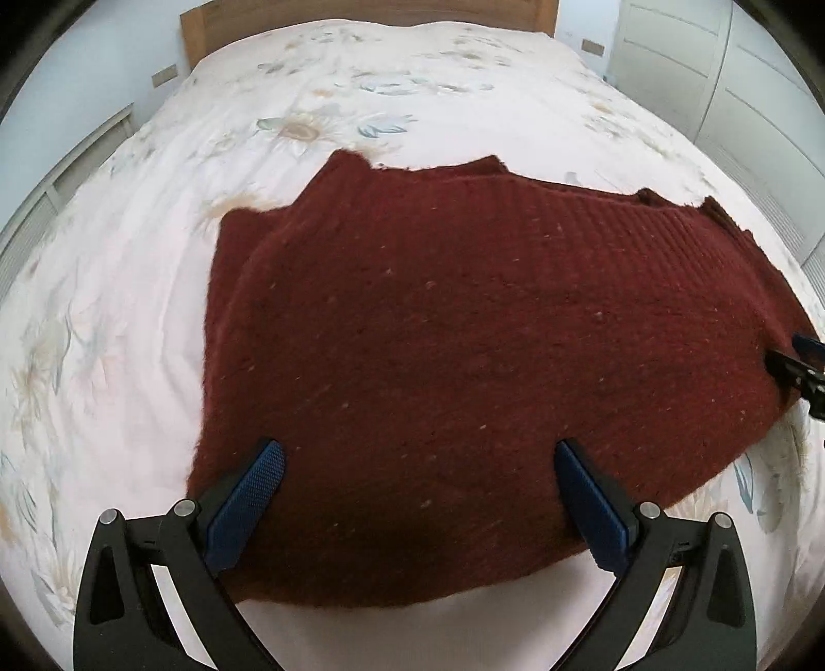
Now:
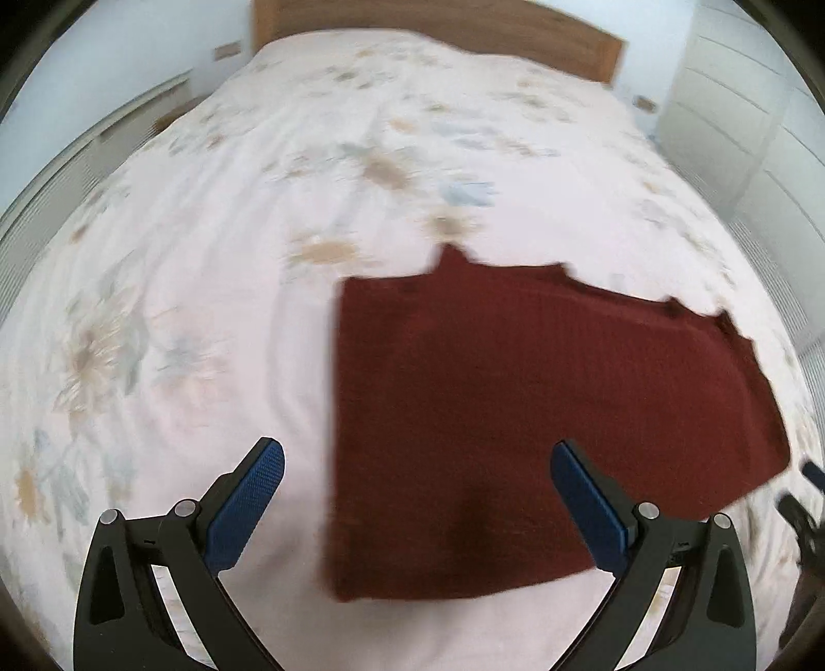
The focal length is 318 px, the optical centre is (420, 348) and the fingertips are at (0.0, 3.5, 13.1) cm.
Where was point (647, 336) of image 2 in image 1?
[623, 218]
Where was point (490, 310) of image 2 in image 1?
[394, 209]
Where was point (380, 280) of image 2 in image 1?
[267, 211]
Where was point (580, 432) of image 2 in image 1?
[545, 339]
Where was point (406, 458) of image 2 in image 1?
[283, 391]
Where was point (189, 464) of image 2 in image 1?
[97, 447]
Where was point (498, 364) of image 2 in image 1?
[410, 268]
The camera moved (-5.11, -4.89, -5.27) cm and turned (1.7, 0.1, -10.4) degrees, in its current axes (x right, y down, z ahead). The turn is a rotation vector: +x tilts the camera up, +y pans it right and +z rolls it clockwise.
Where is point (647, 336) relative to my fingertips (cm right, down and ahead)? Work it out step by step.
In image 1: (623, 218)
Lens distortion: too large to triangulate
Depth by eye ≈ 24.5 cm
Right of the camera ≈ 21.5 cm
Down from the camera ≈ -1.1 cm
From the fingertips = (right, down, depth) − fingertips = (21.5, -1.1, 24.5) − (0.0, 3.5, 13.1) = (21.5, -4.6, 11.4) cm
Between the fingers? no
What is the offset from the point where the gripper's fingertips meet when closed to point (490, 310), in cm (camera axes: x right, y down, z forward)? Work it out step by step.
In image 1: (394, 209)
Lens distortion: too large to triangulate
Depth by eye ≈ 22.9 cm
Right of the camera = (x − centre x) × depth ÷ focal length = (490 − 420) × 22.9 ÷ 318 = 5.0 cm
Down from the camera = (y − centre y) × depth ÷ focal length = (310 − 348) × 22.9 ÷ 318 = -2.7 cm
From the fingertips = (right, down, depth) − fingertips = (5.0, -2.7, 22.9) − (0.0, 3.5, 13.1) = (5.0, -6.2, 9.8) cm
Between the fingers? no
